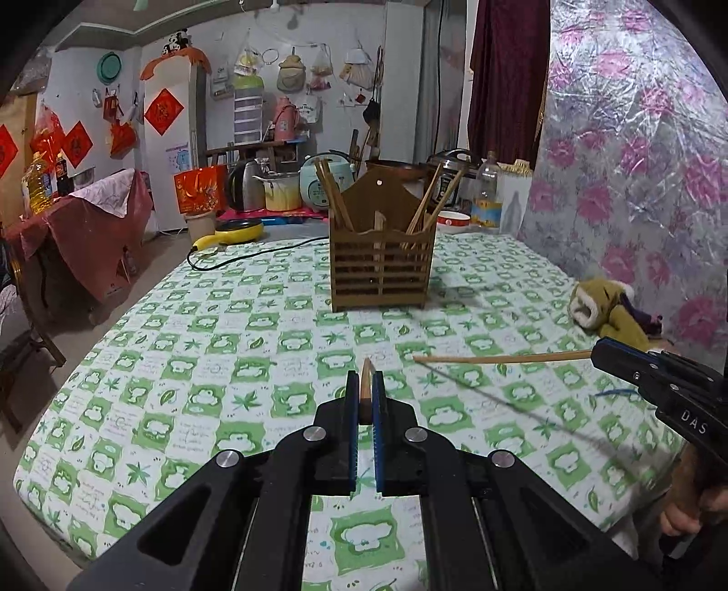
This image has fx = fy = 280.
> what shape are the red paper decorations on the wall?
they're diamond shaped.
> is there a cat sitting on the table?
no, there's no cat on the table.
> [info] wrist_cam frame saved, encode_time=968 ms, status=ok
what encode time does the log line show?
the encode time is 968 ms.
> The brown utensil holder @ (381, 263) — depth? Round it.
38 centimeters.
> Which is at less depth: point (485, 89) or point (492, 400)?
Point (492, 400).
> In the actual world, point (492, 400) is how far from the brown utensil holder @ (381, 263)? Round it.
23 centimeters.
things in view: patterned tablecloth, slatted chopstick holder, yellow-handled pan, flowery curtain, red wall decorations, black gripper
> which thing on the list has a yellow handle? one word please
pan
